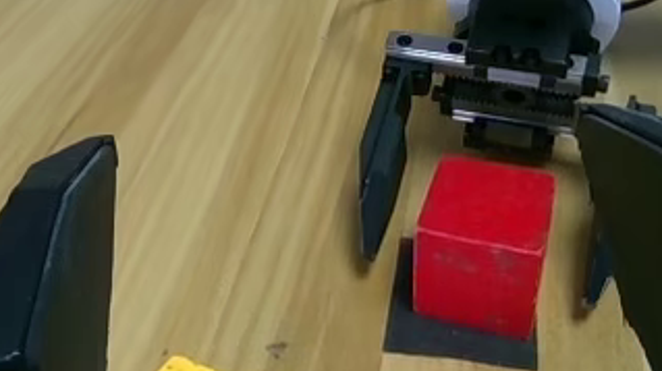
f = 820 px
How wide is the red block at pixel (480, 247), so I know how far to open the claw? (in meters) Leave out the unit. 0.039
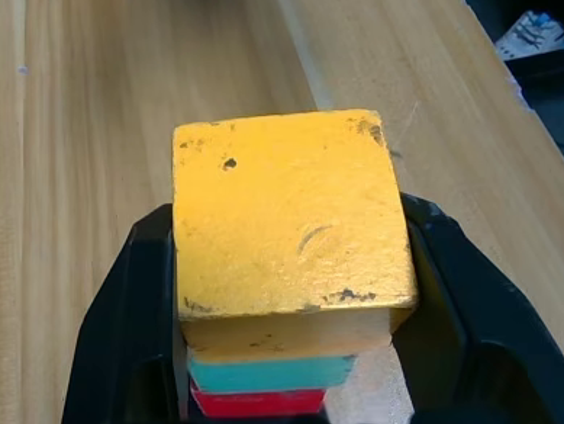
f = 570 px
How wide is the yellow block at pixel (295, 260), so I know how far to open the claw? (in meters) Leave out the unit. 0.039
